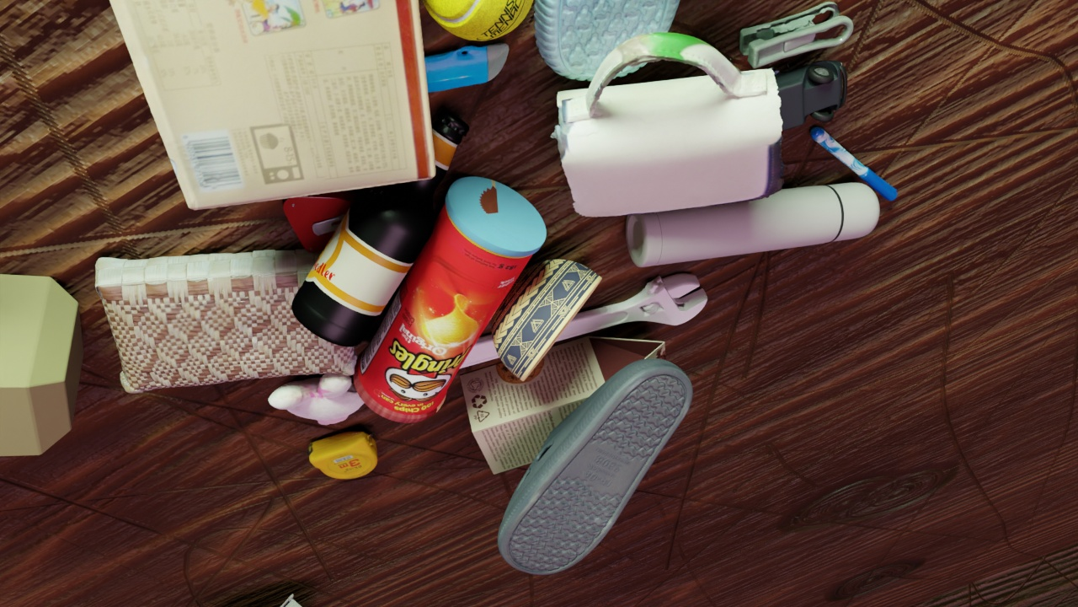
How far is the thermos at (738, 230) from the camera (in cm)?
67.5
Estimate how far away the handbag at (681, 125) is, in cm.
51.0
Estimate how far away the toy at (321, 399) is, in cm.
72.6
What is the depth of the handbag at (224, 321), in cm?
61.9
